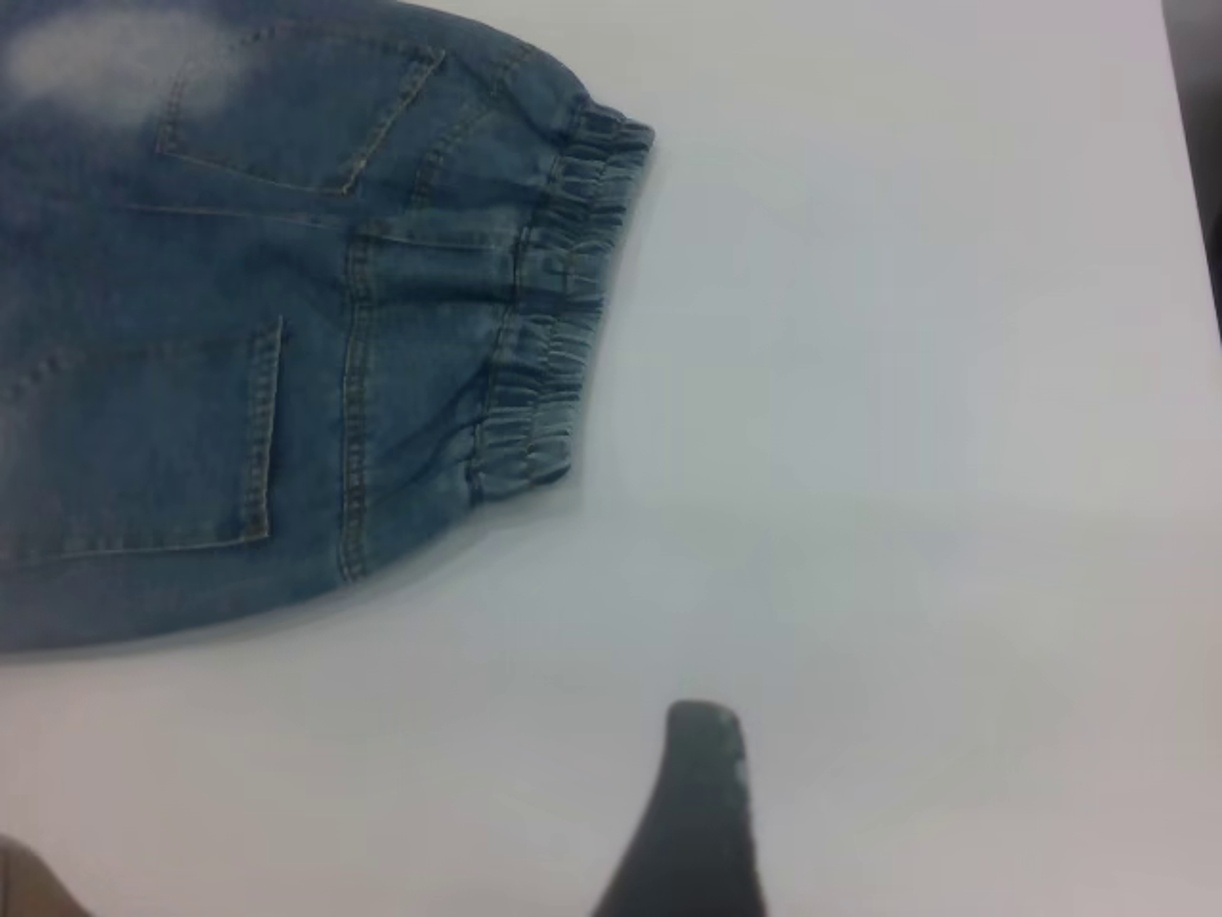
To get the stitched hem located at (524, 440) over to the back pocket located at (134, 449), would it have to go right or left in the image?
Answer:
left
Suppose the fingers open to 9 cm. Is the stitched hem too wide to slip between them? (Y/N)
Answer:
N
